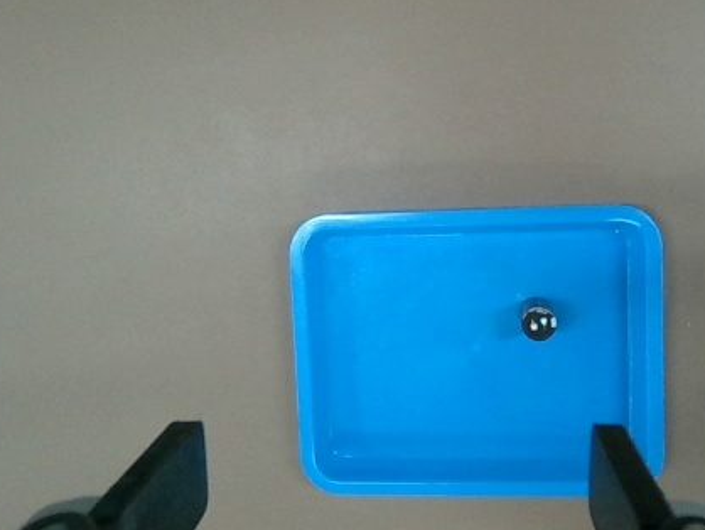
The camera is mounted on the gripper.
left or right of the gripper, the blue tray near column 476, row 218? right
